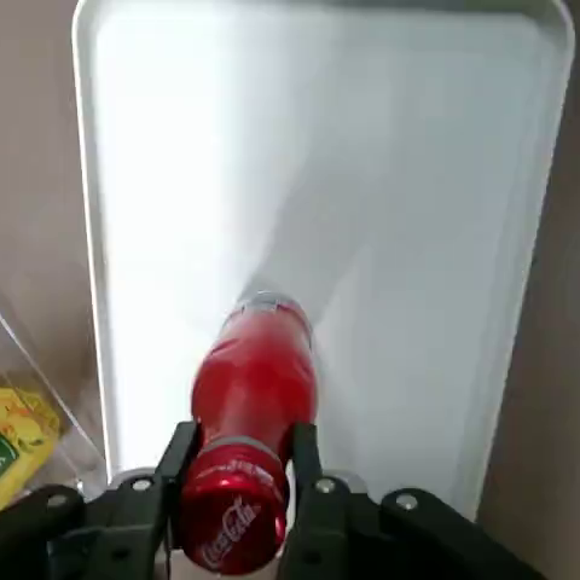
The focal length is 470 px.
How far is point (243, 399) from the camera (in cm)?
15.4
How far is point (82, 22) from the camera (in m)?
0.256
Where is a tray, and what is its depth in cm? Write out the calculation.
Location: (344, 156)
Edge pixels: (91, 258), (529, 258)
Apparent size = 529 - 91 = 438 px
Physical size: about 27.2 cm
Distance = focal length * physical size / apparent size = 470 * 27.2 / 438 = 29.2 cm
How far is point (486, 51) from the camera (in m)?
0.254
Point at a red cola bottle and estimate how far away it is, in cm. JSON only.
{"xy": [255, 381], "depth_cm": 16.4}
